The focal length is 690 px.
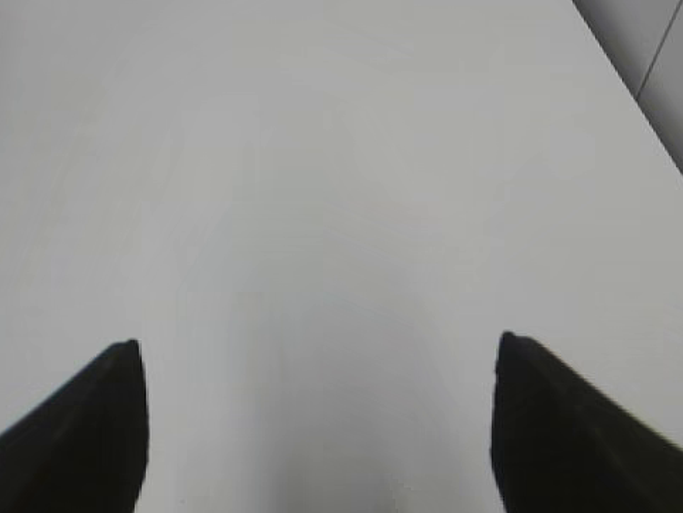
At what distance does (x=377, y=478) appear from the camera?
335mm

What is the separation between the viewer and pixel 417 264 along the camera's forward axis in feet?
1.320

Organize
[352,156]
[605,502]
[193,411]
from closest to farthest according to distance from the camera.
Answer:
[605,502] → [193,411] → [352,156]

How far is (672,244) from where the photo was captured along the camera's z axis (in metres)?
0.412

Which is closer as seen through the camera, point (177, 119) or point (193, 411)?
point (193, 411)

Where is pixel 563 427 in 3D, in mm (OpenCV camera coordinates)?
(29, 22, 93)

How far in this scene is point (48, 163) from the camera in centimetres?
43.9

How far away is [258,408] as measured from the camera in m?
0.353

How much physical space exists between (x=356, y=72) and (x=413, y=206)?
12.3cm

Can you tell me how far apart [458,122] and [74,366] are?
0.281 m

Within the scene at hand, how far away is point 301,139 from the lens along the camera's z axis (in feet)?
1.493

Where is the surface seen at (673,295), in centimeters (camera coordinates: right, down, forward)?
(18.4, 2.1, 39.3)

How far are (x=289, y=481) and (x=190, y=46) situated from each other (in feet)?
1.059

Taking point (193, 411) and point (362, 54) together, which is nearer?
point (193, 411)

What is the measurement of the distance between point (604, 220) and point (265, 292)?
0.207 meters

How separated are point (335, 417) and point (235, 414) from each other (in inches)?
1.97

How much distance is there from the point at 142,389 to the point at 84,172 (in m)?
0.353

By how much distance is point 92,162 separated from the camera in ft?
1.447

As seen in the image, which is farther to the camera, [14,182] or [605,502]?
[14,182]

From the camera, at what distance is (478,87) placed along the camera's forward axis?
19.03 inches

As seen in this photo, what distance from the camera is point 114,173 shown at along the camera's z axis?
1.432ft

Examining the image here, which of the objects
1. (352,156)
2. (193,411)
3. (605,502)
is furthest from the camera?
(352,156)

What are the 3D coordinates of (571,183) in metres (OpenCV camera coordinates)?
(0.143, -0.045, 0.436)
